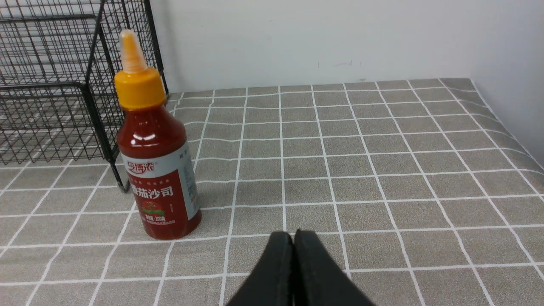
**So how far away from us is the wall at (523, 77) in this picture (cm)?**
The camera is 59.8 centimetres from the wall at (523, 77).

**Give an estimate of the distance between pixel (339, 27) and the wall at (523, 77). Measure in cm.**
Just about 30.4 centimetres.

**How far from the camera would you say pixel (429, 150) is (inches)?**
Around 17.7 inches.

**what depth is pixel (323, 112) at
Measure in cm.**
Maybe 52.6 centimetres.

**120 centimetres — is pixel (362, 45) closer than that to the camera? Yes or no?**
Yes

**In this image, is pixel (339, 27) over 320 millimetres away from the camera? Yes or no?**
Yes

